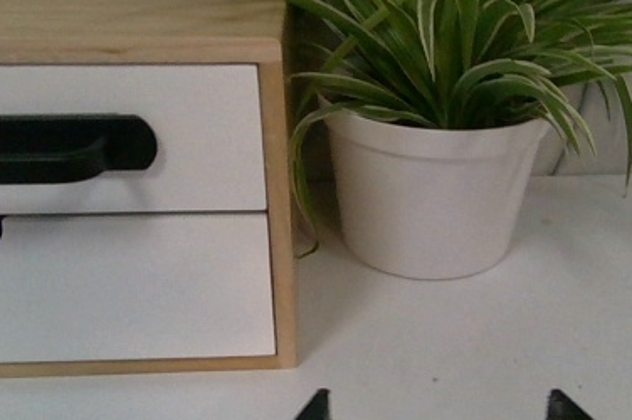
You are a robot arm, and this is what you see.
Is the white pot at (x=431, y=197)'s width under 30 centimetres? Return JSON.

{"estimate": true}

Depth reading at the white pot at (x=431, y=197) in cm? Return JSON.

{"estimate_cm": 46.0}

